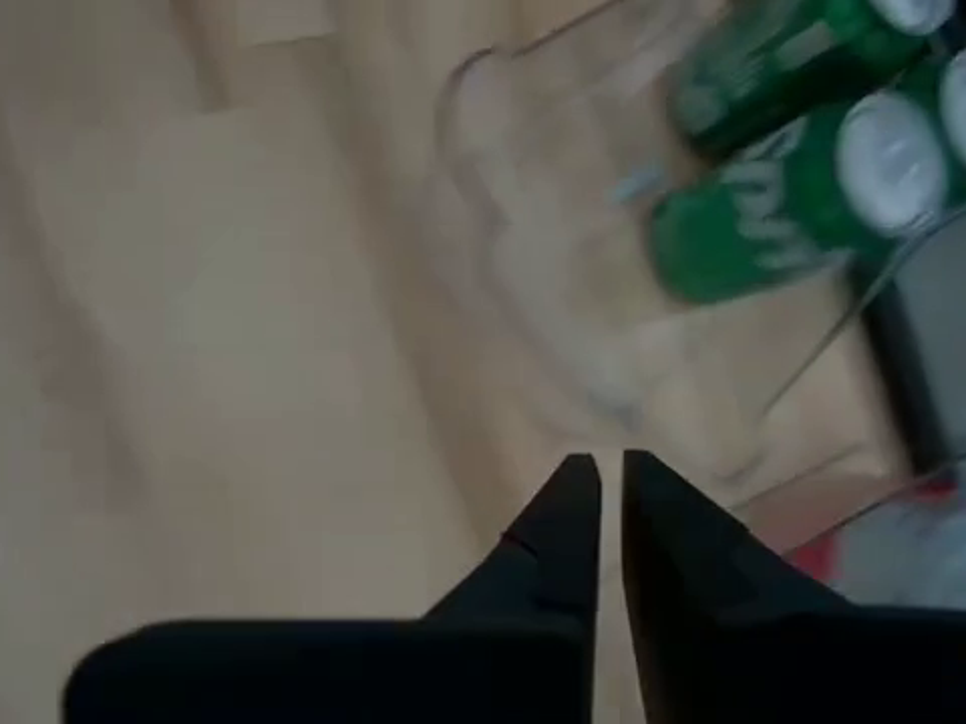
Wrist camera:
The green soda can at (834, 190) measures 0.056 m across.
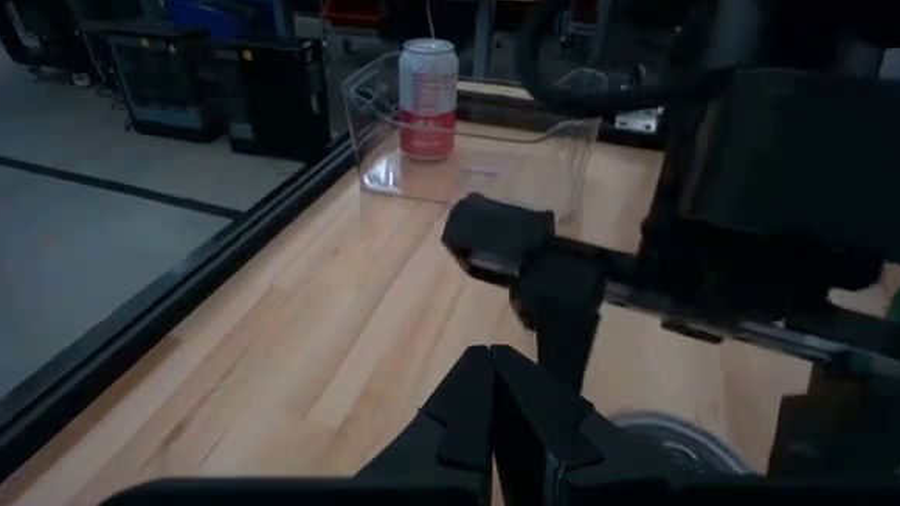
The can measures 0.060 m across.
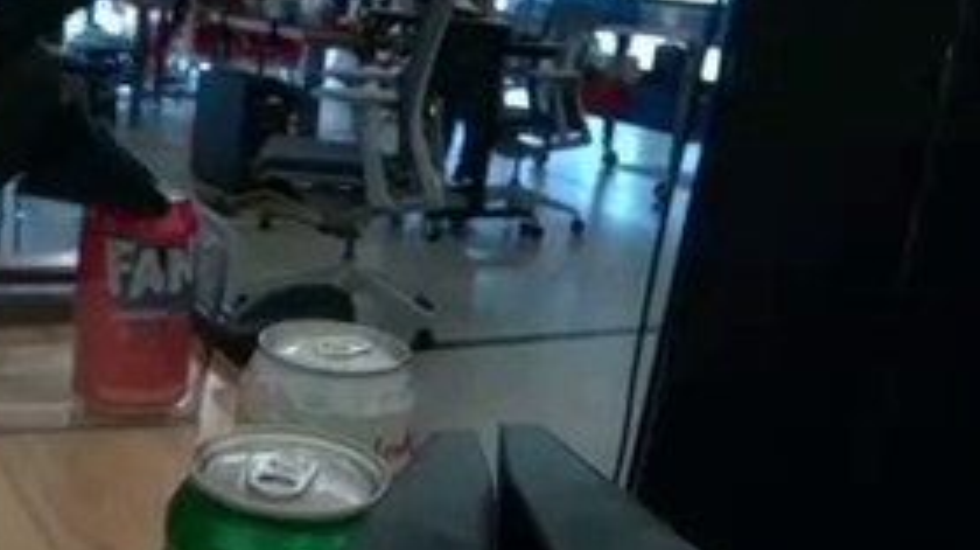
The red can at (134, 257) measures 0.060 m across.
